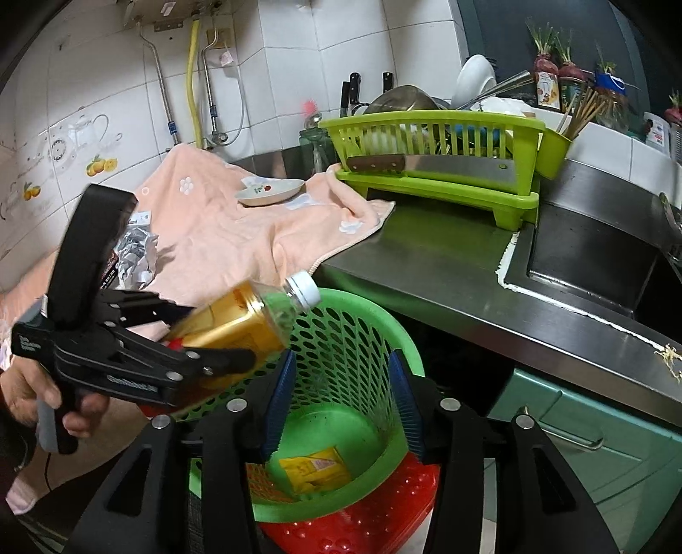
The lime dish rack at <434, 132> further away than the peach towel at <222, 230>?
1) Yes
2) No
2) No
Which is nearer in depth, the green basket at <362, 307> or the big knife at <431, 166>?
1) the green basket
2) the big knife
1) the green basket
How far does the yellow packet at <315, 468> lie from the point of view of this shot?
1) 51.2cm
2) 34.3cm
2) 34.3cm
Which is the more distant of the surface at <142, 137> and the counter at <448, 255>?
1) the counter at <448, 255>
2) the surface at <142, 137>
2) the surface at <142, 137>
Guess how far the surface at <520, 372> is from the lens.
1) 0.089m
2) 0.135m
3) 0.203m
3) 0.203m
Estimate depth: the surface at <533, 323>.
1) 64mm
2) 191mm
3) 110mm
2) 191mm
